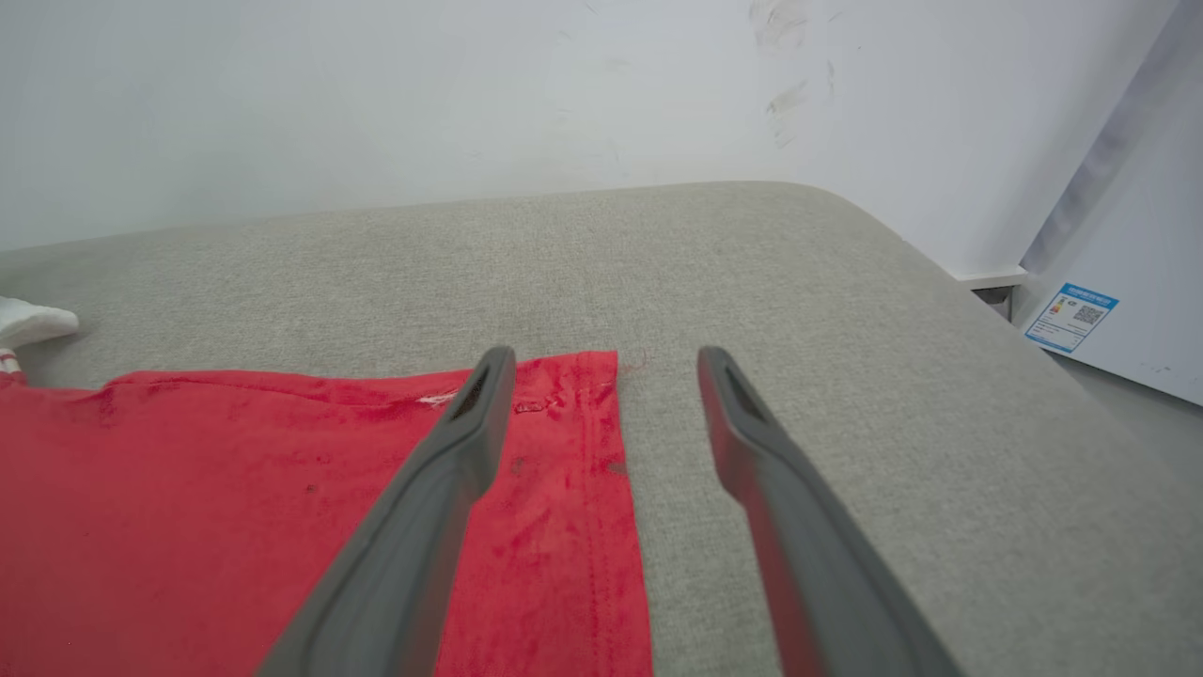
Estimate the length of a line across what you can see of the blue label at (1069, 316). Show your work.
Actual span ≈ 7.5 cm
Edges: (1051, 301), (1089, 332)
Span in pixels = sqrt((1089 - 1051)^2 + (332 - 301)^2) = 49 px
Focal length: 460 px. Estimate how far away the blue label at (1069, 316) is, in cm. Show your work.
Depth = focal length * actual span / span in pixels = 460 * 7.5 / 49 = 70.4 cm
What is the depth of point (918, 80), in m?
0.56
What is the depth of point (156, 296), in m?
0.27
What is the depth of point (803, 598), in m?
0.06
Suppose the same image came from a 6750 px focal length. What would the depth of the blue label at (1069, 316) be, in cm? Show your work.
Depth = focal length * actual span / span in pixels = 6750 * 7.5 / 49 = 1033.2 cm
